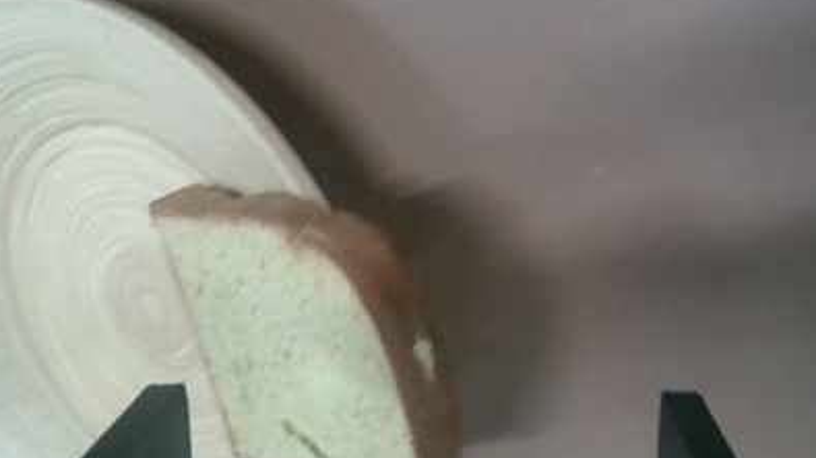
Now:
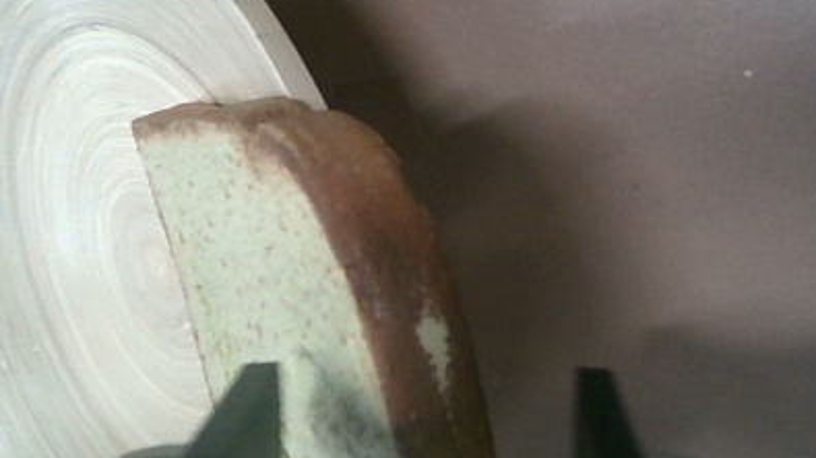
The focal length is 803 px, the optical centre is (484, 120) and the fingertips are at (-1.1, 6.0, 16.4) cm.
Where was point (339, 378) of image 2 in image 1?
[359, 382]
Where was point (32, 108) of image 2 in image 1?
[28, 185]
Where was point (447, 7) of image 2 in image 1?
[394, 117]
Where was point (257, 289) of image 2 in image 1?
[288, 328]
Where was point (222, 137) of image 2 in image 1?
[265, 230]
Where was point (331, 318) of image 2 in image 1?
[356, 345]
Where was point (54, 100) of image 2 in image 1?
[51, 179]
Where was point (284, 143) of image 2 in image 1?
[324, 241]
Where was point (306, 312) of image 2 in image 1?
[334, 341]
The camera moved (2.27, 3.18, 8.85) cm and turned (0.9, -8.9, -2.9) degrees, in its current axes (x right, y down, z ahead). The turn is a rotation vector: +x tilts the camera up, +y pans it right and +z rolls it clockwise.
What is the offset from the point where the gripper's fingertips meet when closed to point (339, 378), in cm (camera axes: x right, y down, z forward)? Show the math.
Match in image 1: (359, 382)
Lens distortion: small
Corrected for the turn = (359, 382) rotated by (-0.9, 8.9, 2.9) degrees = (471, 389)
Parallax in x = 471 - 339 = 132 px
Pixels from centre = 471 - 484 = -13 px
Depth = (focal length × move right - pixels from centre × move ahead) / parallax = (803 × 2.27 - (-13) × 8.85) / 132 = (1822.81 - (-115.05)) / 132 = 1937.86 / 132 = 14.7 cm
Right of the camera = (x - centre x) × depth / focal length = (339 - 484) × 14.7 / 803 = -2.7 cm
Down from the camera = (y - centre y) × depth / focal length = (378 - 120) × 14.7 / 803 = 4.7 cm
From the fingertips = (right, down, depth) - fingertips = (-2.7, 4.7, 14.7) - (-1.1, 6.0, 16.4) = (-1.6, -1.3, -1.7) cm
Between the fingers? maybe
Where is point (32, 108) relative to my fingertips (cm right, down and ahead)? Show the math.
Match in image 1: (28, 185)
Lens distortion: small
Corrected for the turn = (28, 185) rotated by (-0.9, 8.9, 2.9) degrees = (178, 174)
Parallax in x = 178 - 32 = 146 px
Pixels from centre = 178 - 484 = -306 px
Depth = (focal length × move right - pixels from centre × move ahead) / parallax = (803 × 2.27 - (-306) × 8.85) / 146 = (1822.81 - (-2708.1)) / 146 = 4530.91 / 146 = 31.0 cm
Right of the camera ≈ -17.7 cm
Down from the camera ≈ -0.5 cm
From the fingertips = (right, down, depth) - fingertips = (-17.7, -0.5, 31.0) - (-1.1, 6.0, 16.4) = (-16.6, -6.5, 14.6) cm
Between the fingers? no
